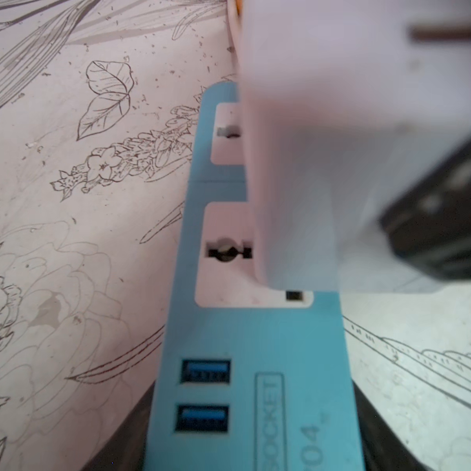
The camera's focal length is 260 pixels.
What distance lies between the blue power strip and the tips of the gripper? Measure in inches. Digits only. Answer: 1.5
